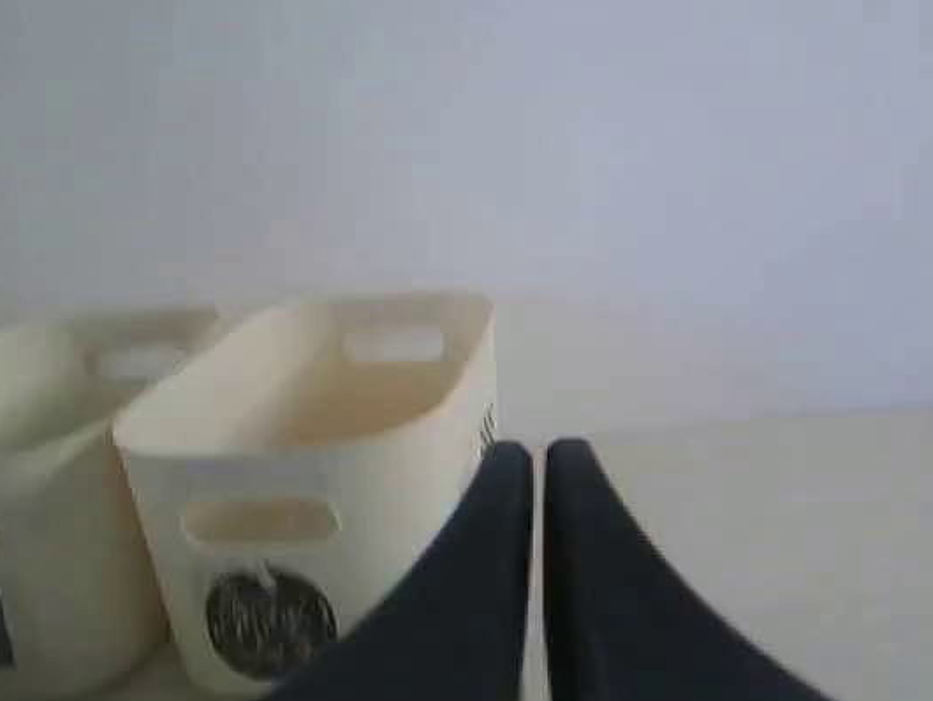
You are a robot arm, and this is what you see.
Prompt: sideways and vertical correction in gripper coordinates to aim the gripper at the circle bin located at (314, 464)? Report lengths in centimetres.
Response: left by 10.6 cm / down by 15.6 cm

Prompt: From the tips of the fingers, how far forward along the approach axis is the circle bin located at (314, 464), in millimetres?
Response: 249 mm

